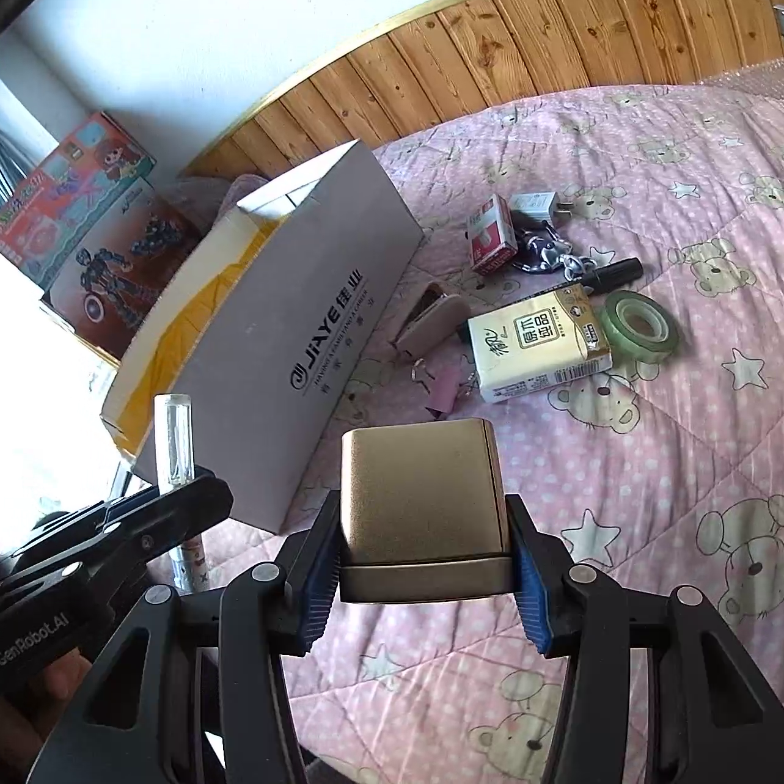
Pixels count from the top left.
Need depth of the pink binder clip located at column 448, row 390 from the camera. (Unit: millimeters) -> 221
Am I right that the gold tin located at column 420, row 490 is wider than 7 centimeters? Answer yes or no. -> No
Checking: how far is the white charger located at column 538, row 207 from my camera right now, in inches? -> 10.4
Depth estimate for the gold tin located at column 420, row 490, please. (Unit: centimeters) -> 10.1
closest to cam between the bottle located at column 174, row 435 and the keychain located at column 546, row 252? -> bottle
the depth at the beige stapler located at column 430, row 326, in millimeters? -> 257
